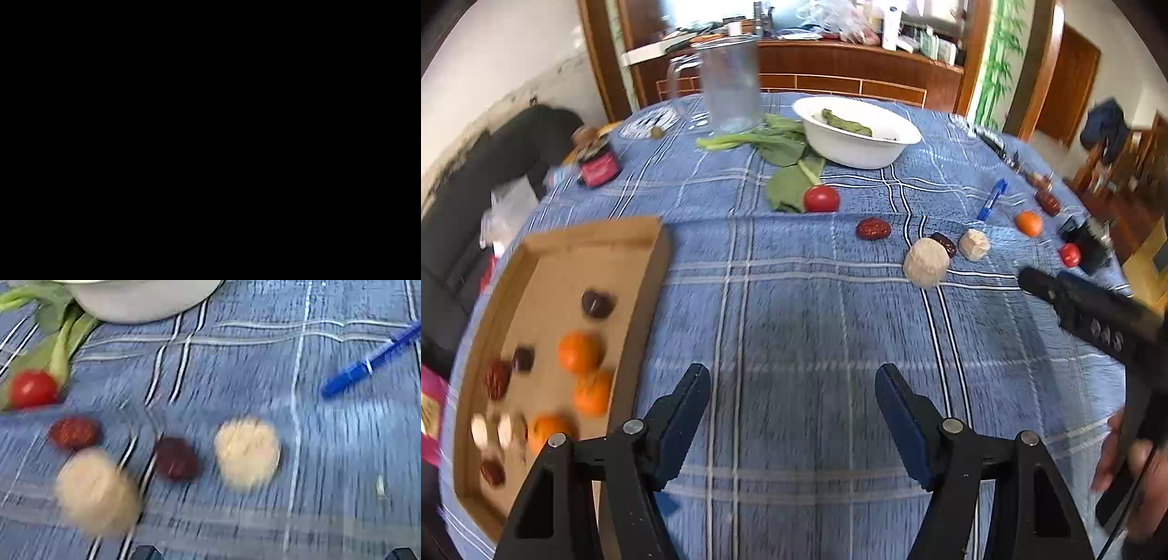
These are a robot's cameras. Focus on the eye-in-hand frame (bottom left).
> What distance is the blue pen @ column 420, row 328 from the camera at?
Close to 24.7 cm.
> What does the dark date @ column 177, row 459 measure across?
2.2 cm, roughly.
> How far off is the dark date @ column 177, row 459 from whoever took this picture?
20.2 cm from the camera.
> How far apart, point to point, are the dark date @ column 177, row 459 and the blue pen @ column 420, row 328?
About 15.7 cm, straight-line.
